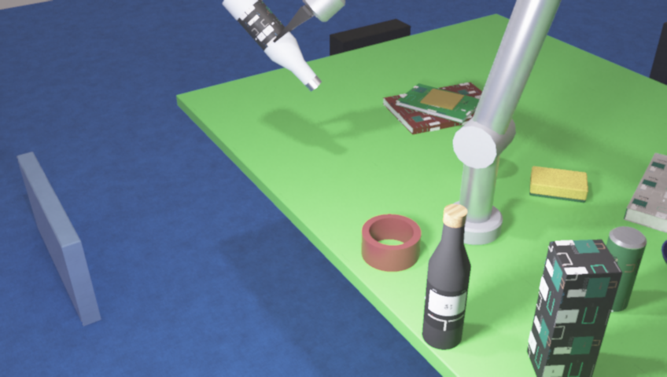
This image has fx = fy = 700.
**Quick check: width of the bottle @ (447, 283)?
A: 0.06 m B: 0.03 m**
A: 0.06 m

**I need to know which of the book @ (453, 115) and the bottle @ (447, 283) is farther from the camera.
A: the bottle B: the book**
B: the book

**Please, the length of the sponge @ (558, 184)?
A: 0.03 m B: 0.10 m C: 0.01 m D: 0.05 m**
B: 0.10 m

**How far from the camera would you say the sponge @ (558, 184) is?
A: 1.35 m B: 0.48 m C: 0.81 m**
A: 1.35 m

